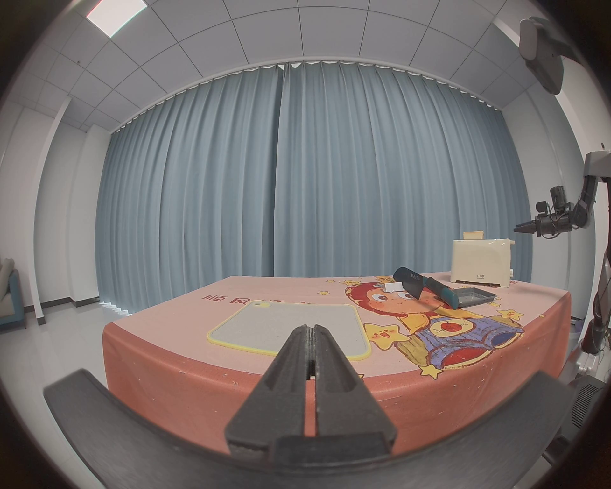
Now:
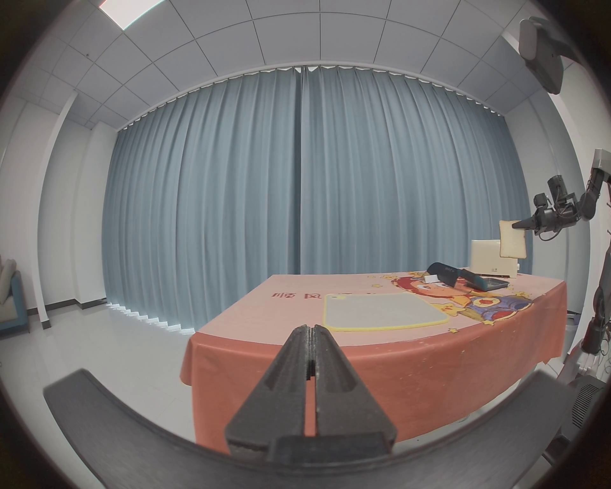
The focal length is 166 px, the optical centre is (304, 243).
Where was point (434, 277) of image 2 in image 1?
[398, 285]
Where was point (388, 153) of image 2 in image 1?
[371, 149]
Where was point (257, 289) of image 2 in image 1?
[197, 290]
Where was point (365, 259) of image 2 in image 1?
[343, 261]
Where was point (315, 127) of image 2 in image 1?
[294, 124]
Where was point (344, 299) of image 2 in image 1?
[267, 306]
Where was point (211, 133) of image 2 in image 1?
[193, 134]
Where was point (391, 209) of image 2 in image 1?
[372, 207]
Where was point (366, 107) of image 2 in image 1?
[349, 102]
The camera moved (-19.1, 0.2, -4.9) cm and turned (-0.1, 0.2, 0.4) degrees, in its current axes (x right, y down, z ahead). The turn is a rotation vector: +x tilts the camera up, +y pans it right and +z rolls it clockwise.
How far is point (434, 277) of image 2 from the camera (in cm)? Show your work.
Match in image 1: (398, 285)
Lens distortion: too large to triangulate
Depth by eye ≈ 50.3 cm
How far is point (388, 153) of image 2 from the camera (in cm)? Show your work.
Match in image 1: (371, 149)
Lens distortion: too large to triangulate
Depth by eye ≈ 122.8 cm
